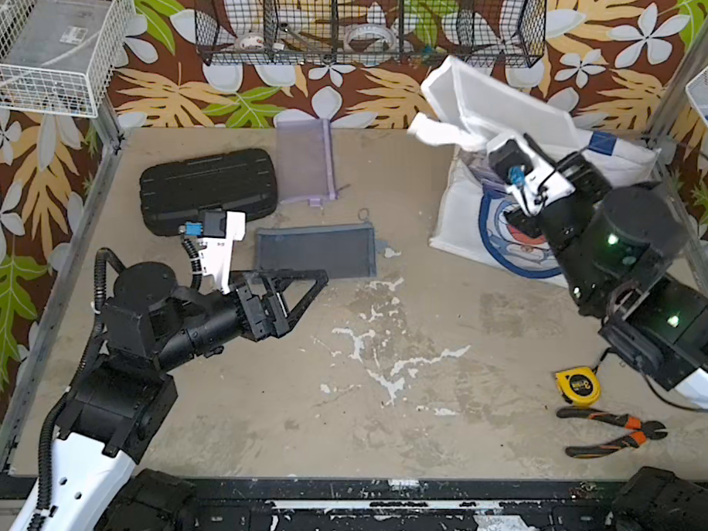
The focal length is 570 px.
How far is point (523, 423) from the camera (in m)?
0.86
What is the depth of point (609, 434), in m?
0.85
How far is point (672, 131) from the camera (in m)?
1.23
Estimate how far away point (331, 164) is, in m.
1.18
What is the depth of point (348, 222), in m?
1.09
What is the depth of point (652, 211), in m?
0.47
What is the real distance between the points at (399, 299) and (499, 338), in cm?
17.7
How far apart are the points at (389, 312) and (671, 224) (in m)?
0.58
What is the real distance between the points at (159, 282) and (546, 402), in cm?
64.3
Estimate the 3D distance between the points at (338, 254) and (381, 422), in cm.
30.8
